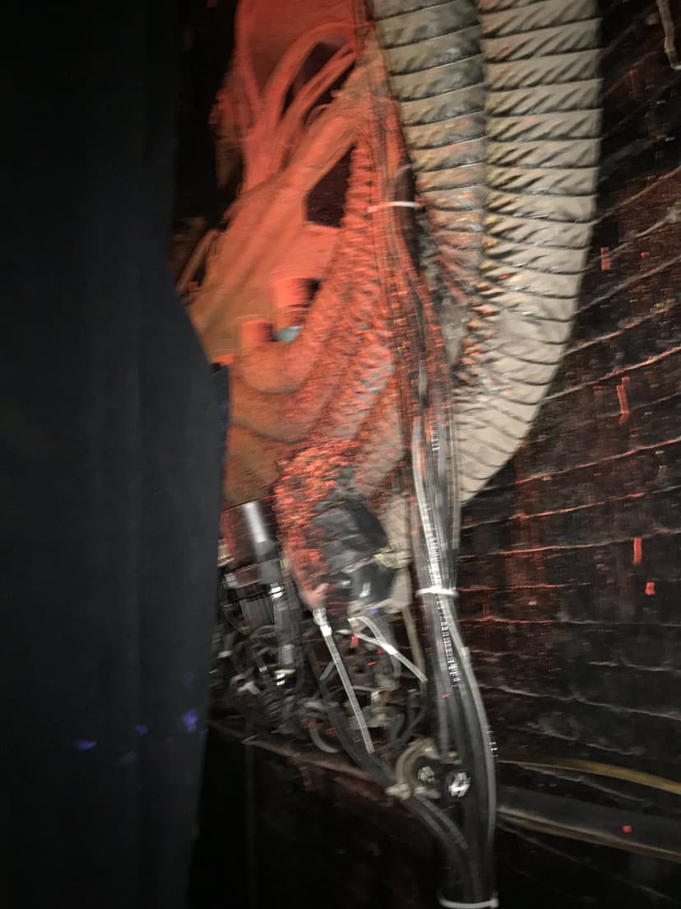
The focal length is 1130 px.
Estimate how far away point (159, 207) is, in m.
2.045
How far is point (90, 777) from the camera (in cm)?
189.9
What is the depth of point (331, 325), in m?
1.666
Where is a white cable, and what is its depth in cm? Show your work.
Pixel: (343, 676)
Edges: (316, 609), (372, 752)
Size in pixels = √((372 - 316)² + (752 - 609)²) = 154 px
True size ≈ 22.0 cm
Depth = focal length · true size / size in pixels = 1130 · 22.0 / 154 = 161.4 cm
